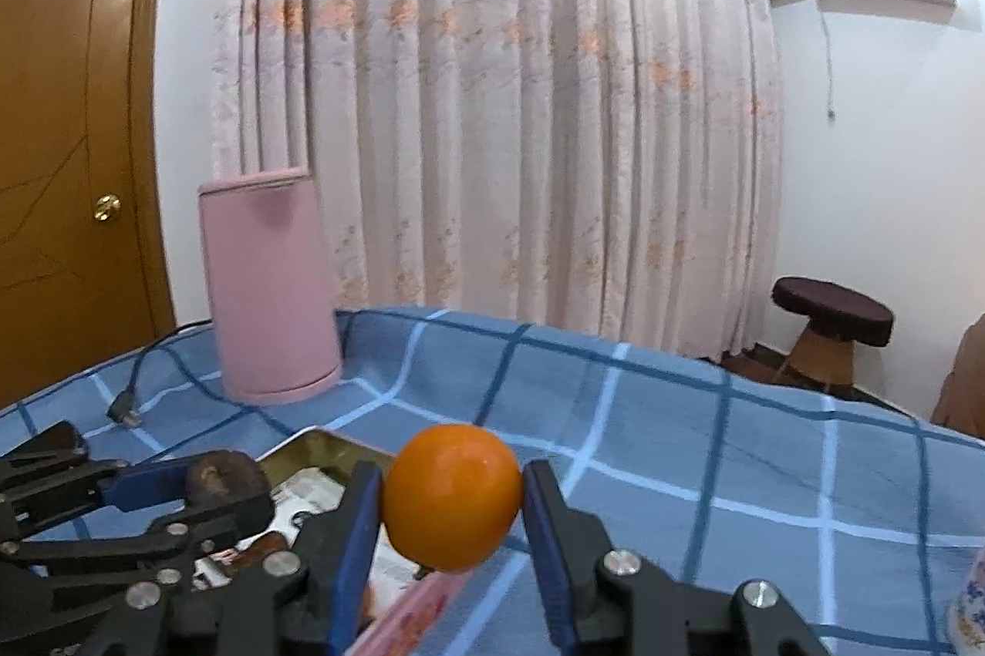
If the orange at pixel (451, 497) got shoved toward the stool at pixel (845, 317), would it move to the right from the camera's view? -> yes
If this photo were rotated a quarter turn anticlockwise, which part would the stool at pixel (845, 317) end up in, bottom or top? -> top
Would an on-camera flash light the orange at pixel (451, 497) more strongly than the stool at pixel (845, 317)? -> yes
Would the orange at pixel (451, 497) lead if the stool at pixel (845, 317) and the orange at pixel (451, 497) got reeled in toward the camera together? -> yes
